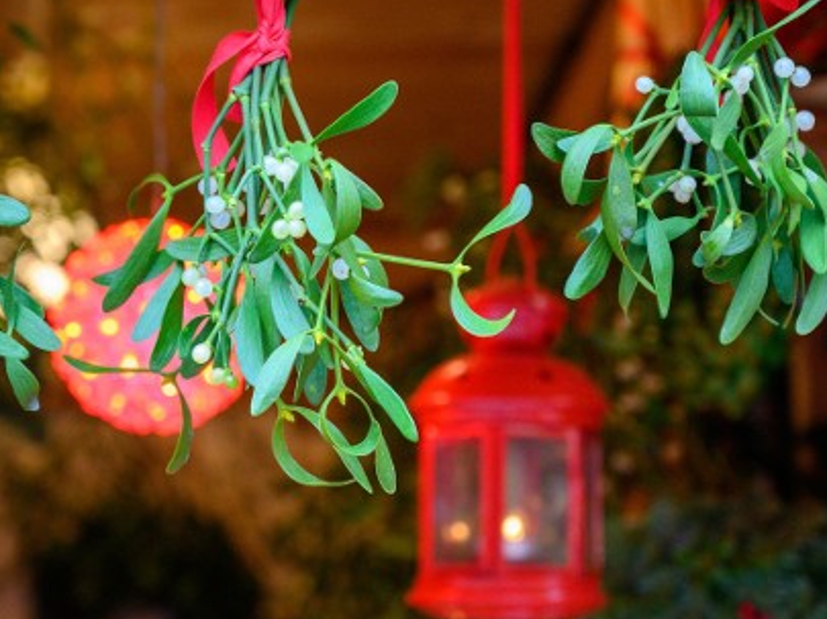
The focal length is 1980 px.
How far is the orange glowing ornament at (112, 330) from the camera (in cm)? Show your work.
Edges: (89, 237), (197, 427)
Actual size: about 27.1 cm
Size in the image = sqrt((197 - 89)^2 + (427 - 237)^2) = 219 px
Depth = focal length * actual size / size in the image = 1980 * 27.1 / 219 = 245.0 cm
